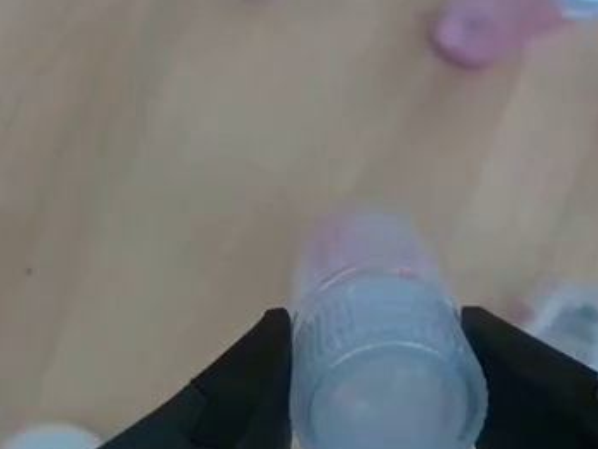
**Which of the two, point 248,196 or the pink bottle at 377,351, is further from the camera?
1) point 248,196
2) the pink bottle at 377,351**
1

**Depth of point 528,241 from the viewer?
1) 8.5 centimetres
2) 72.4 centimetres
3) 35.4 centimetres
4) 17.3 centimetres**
4

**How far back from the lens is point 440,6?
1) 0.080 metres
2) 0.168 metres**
2

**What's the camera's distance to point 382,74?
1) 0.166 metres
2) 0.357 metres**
1

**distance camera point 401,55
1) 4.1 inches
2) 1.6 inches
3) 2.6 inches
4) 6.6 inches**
4

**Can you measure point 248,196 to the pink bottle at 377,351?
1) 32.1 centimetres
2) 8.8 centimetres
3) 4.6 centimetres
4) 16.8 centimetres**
2

